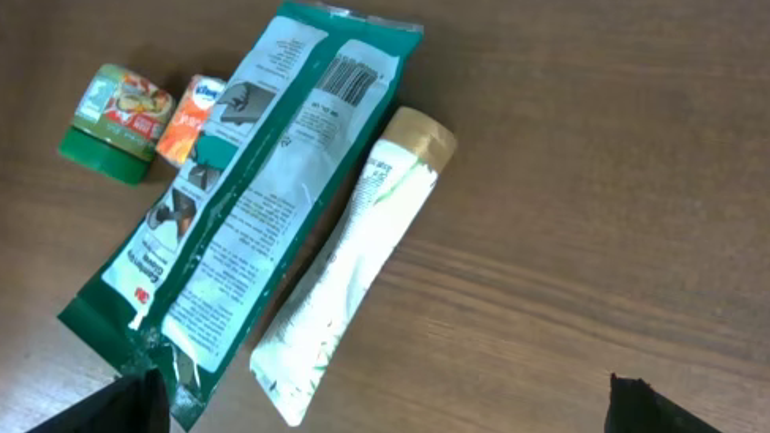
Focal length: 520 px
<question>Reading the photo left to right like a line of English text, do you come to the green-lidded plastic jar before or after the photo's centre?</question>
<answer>before</answer>
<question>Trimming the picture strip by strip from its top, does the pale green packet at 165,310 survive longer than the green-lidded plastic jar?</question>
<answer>yes</answer>
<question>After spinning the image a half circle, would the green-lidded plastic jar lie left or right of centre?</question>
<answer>right</answer>
